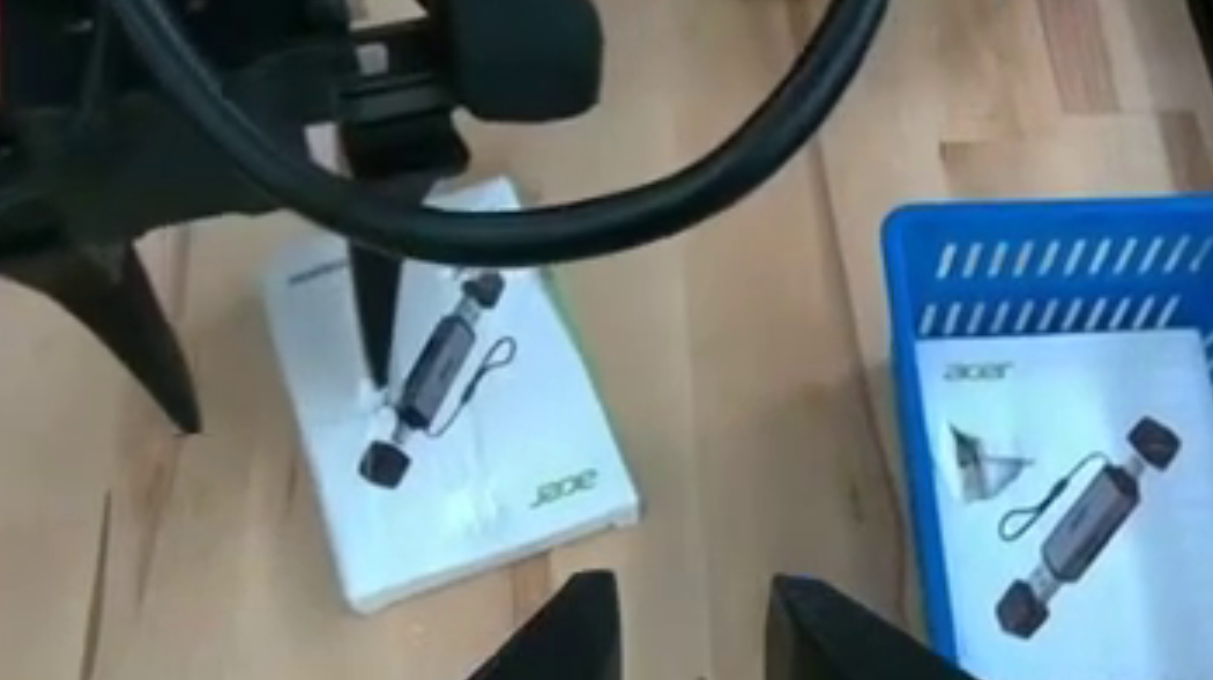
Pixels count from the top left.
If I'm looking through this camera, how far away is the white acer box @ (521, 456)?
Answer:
0.320 meters or so.
